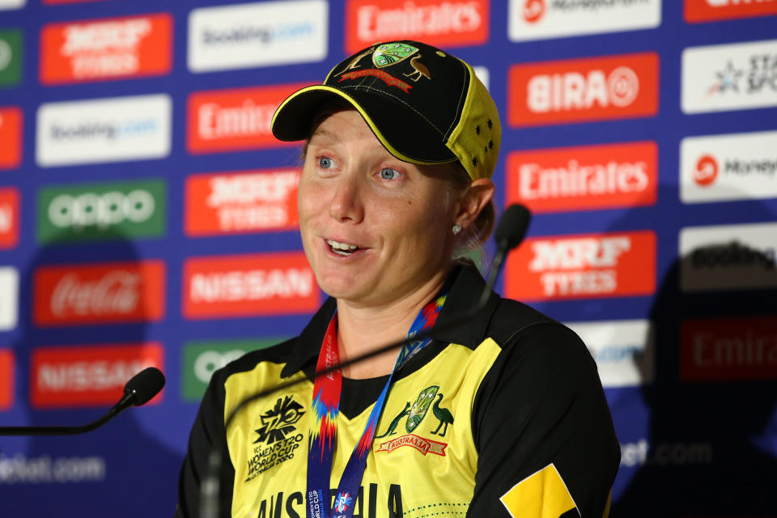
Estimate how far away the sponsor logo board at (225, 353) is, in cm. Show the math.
Endpoints: (185, 344), (283, 340)
Actual span ≈ 25.2 cm
Span in pixels = √((283 − 185)² + (344 − 340)²) = 98 px
Focal length ≈ 1870 px
Depth = focal length × actual span / span in pixels = 1870 × 25.2 / 98 = 480.9 cm
